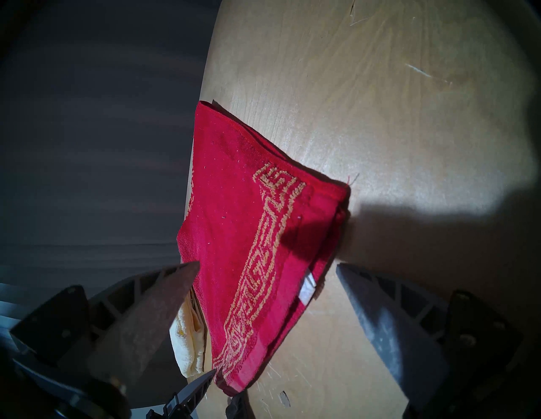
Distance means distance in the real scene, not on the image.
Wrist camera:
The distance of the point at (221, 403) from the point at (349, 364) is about 39 cm.
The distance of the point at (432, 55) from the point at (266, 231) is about 15 cm.
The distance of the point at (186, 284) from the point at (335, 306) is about 9 cm.
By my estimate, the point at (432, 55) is 7 cm from the camera.
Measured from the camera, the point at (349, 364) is 11 cm away.
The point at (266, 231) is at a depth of 17 cm.
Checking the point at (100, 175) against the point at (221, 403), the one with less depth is the point at (221, 403).
